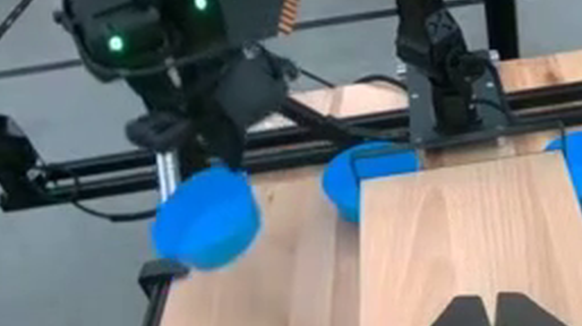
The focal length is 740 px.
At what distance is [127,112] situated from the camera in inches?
113.23

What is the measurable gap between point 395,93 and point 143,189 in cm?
37.7

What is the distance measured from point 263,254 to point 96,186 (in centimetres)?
30.8

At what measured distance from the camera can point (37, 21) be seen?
3756 mm

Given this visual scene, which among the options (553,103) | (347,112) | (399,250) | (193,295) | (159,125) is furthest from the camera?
(347,112)

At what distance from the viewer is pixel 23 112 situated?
307.9cm

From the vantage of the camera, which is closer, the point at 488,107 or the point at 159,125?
the point at 159,125

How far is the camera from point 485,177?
0.670 meters

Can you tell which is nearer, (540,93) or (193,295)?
(193,295)

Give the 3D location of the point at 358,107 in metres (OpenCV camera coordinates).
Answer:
(0.101, -0.080, 1.069)

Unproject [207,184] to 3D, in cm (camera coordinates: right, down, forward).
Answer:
(-8.5, 2.4, 81.6)

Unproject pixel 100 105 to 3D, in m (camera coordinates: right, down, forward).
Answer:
(-0.702, -0.215, 2.979)

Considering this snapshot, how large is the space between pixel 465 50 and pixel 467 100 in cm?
6.1

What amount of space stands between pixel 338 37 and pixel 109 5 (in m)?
2.383

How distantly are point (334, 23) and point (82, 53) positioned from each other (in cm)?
247.3

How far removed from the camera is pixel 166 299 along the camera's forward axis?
87.3cm

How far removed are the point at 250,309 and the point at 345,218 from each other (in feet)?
0.533

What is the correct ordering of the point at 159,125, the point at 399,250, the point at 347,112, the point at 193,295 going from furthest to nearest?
the point at 347,112 > the point at 193,295 > the point at 159,125 > the point at 399,250

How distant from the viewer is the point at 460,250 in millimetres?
606

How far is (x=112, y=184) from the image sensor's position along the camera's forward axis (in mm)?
1072

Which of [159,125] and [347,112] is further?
[347,112]

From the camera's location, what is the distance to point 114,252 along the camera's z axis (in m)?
2.294

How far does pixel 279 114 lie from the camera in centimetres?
99.3
